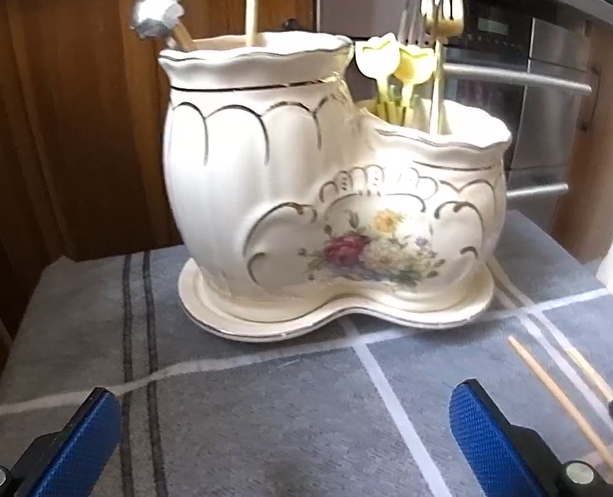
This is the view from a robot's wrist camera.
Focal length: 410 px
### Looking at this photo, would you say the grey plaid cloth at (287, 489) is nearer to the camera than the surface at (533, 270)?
Yes

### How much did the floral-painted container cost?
Can't tell from the photo.

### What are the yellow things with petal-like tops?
They look like decorative tulips.

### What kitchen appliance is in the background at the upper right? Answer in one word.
Oven

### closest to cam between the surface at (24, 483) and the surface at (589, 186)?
surface at (24, 483)

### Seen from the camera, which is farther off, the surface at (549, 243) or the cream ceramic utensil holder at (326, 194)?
surface at (549, 243)

